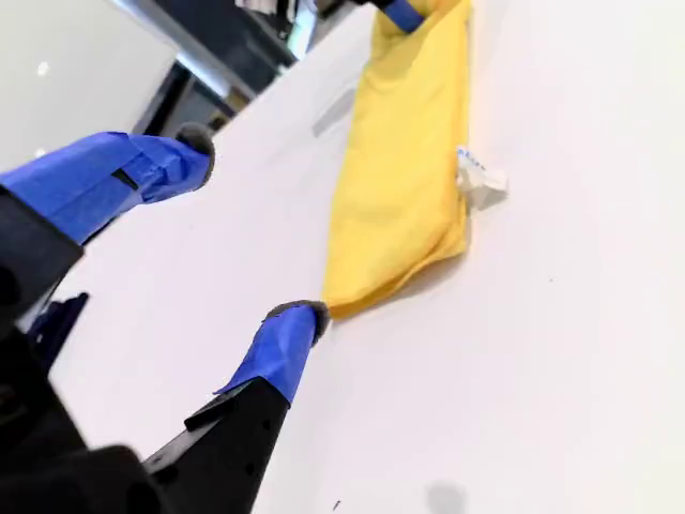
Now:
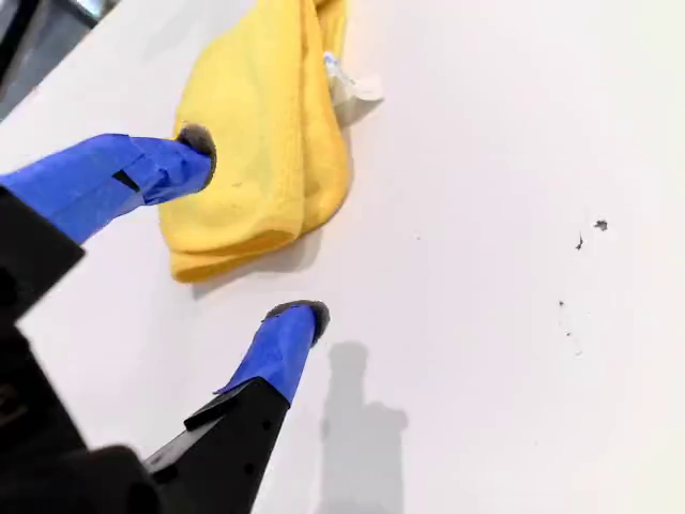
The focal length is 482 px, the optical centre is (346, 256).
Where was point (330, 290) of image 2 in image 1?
[482, 340]
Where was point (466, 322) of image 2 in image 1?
[619, 378]
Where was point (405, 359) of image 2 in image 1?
[558, 406]
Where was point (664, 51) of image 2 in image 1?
out of view
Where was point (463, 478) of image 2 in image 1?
out of view
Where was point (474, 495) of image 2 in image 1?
out of view
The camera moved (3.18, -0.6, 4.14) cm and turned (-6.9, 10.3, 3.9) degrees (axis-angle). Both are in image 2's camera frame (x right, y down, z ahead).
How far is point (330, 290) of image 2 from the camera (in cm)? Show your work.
In image 1: (482, 340)
Lens distortion: small
With the camera's turn undone = (482, 340) rotated by (6.9, -10.3, -3.9) degrees = (394, 273)
Disparity in x = 394 - 330 = 64 px
Pixels from centre = 394 - 346 = 48 px
Depth = (focal length * move right - pixels from centre * move ahead) / disparity = (482 * 3.18 - 48 * 4.14) / 64 = (1532.76 - 198.72) / 64 = 1334.04 / 64 = 20.8 cm
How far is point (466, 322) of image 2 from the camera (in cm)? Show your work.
In image 1: (619, 378)
Lens distortion: small
With the camera's turn undone = (619, 378) rotated by (6.9, -10.3, -3.9) degrees = (515, 297)
Disparity in x = 515 - 466 = 49 px
Pixels from centre = 515 - 346 = 169 px
Depth = (focal length * move right - pixels from centre * move ahead) / disparity = (482 * 3.18 - 169 * 4.14) / 49 = (1532.76 - 699.66) / 49 = 833.1 / 49 = 17.0 cm
